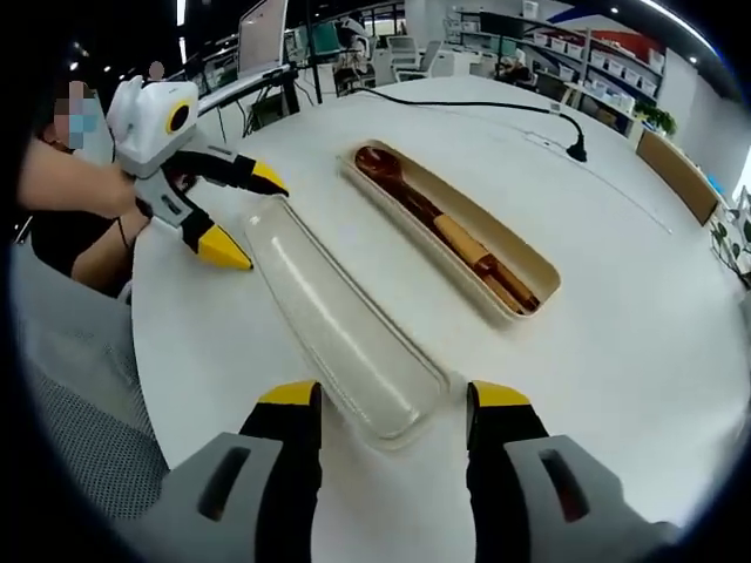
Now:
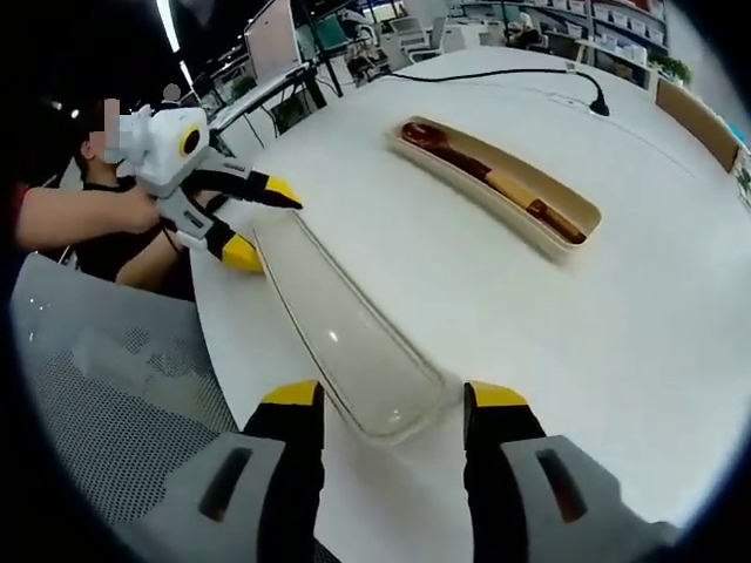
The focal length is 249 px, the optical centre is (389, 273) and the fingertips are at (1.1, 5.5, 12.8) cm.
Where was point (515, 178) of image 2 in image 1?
[469, 226]
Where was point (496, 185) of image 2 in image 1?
[444, 232]
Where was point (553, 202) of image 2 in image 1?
[508, 258]
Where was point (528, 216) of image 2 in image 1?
[472, 274]
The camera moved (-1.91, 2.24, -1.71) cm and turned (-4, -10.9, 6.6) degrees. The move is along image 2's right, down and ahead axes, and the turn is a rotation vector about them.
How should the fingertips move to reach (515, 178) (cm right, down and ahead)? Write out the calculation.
In image 1: (469, 226)
Lens distortion: too large to triangulate
Depth by eye ≈ 17.5 cm
Right of the camera ≈ 10.4 cm
Down from the camera ≈ -7.8 cm
Offset = (right, down, depth) − fingertips = (10.4, -7.8, 17.5) − (1.1, 5.5, 12.8) = (9.3, -13.3, 4.7) cm
Between the fingers? no
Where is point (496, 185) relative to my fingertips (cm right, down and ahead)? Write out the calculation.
In image 1: (444, 232)
Lens distortion: too large to triangulate
Depth by eye ≈ 17.0 cm
Right of the camera ≈ 8.3 cm
Down from the camera ≈ -6.7 cm
Offset = (right, down, depth) − fingertips = (8.3, -6.7, 17.0) − (1.1, 5.5, 12.8) = (7.2, -12.2, 4.2) cm
Between the fingers? no
